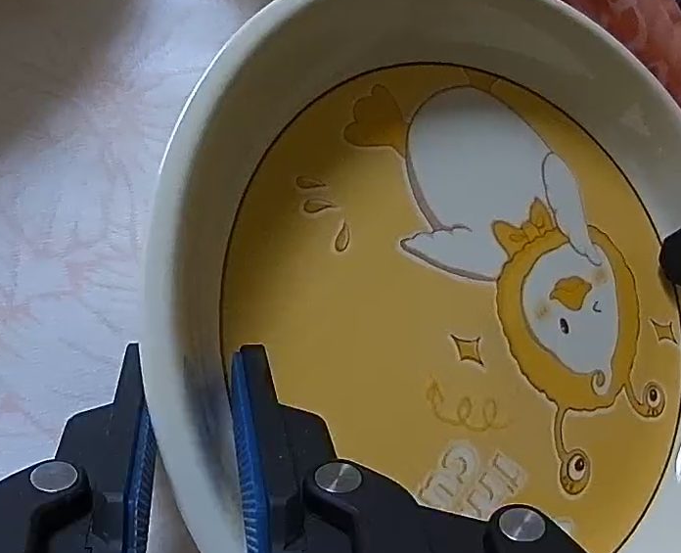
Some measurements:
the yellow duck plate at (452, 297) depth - 0.160 m
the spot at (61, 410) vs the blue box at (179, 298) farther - Not in view
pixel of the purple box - Can't see any purple box
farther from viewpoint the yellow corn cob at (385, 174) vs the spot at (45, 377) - No yellow corn cob in this image
